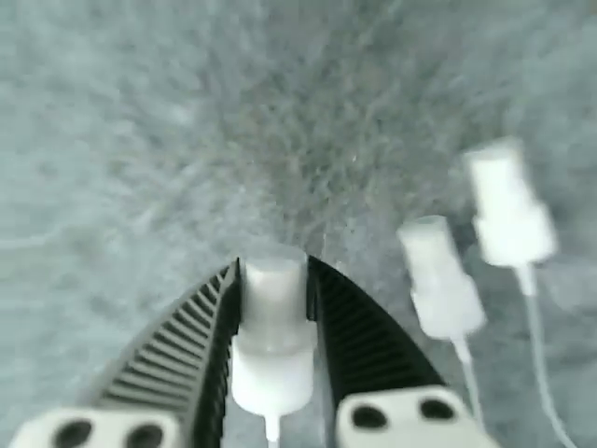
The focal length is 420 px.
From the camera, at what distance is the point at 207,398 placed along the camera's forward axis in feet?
0.28

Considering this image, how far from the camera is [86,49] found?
127mm

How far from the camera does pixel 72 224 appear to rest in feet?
0.48

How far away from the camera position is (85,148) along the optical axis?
0.14 meters

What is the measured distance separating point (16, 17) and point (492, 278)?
0.17 metres

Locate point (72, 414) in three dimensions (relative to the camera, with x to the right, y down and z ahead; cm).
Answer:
(-3.9, 3.3, 7.4)

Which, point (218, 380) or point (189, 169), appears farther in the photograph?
point (189, 169)

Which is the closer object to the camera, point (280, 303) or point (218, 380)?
point (218, 380)

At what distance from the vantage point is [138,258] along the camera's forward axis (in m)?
0.15

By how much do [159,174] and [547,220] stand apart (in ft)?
0.40

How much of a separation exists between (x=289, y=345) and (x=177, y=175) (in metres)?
0.07

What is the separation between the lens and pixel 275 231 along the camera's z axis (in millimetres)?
143

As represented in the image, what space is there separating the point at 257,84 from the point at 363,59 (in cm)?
3.2

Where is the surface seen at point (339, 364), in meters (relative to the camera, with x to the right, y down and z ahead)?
(0.009, 0.030, 0.092)

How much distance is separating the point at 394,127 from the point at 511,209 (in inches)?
1.73

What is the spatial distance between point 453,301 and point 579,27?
3.49 inches

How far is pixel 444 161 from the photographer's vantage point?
0.13 meters

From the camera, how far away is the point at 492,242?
12.9cm

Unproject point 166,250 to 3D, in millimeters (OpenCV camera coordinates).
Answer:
(-46, 8, 146)

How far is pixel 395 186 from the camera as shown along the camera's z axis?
0.447ft
